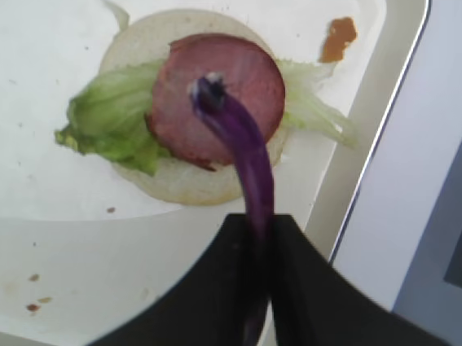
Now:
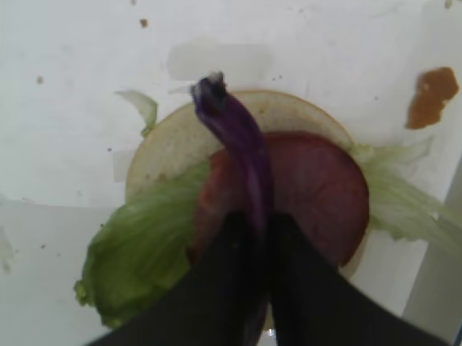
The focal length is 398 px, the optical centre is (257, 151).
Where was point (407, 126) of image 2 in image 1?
[319, 60]
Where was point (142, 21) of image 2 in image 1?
out of view
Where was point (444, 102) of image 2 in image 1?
[346, 43]
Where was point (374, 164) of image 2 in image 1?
[292, 76]
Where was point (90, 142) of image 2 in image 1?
[71, 38]
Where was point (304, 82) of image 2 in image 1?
[245, 14]
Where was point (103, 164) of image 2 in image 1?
[79, 58]
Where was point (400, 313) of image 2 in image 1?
[307, 212]
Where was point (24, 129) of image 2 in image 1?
[18, 20]
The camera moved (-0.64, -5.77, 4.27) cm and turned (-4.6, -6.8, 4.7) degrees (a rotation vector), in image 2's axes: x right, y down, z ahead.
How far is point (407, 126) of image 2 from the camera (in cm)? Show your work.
Same point in image 1: (319, 60)
Lens distortion: small
Without the rotation = (319, 60) rotated by (4.6, 6.8, -4.7) degrees = (361, 16)
Disparity in y = 16 - 126 = -110 px
Pixels from centre = 16 - 151 = -135 px
Depth = (focal length · move down - pixels from centre · move ahead) / disparity = (398 · (-5.77) - (-135) · 4.27) / (-110) = (-2296.46 - (-576.45)) / (-110) = -1720.01 / (-110) = 15.6 cm
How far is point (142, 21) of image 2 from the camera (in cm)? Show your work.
Same point in image 1: out of view, so can't triangulate
Depth by eye ≈ 14.1 cm
